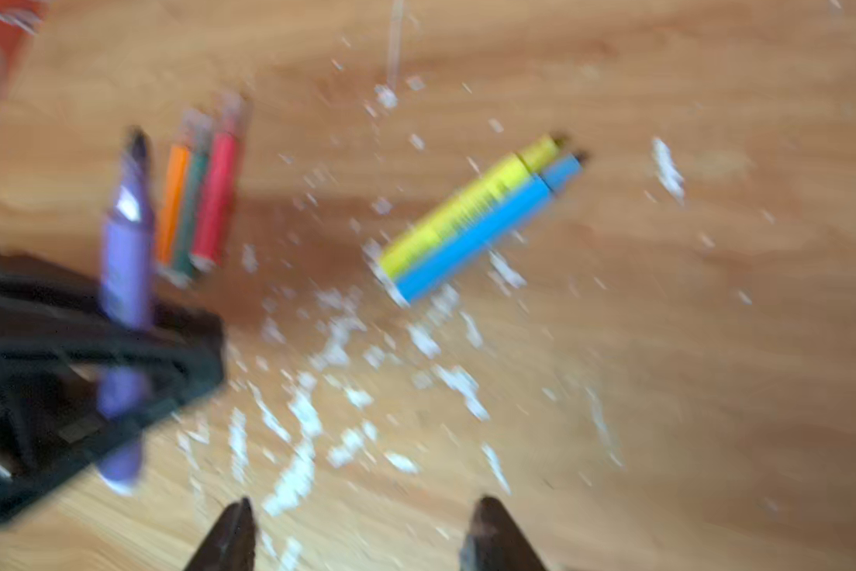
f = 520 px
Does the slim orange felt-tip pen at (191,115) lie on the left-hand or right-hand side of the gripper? Left
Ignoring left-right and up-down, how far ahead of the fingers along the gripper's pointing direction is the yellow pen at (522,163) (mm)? 201 mm
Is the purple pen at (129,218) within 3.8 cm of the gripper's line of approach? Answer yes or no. No
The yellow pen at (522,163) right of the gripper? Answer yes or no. Yes
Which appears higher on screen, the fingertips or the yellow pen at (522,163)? The yellow pen at (522,163)
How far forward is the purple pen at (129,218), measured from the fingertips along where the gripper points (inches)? 3 in
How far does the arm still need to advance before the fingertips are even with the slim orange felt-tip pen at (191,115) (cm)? 37 cm
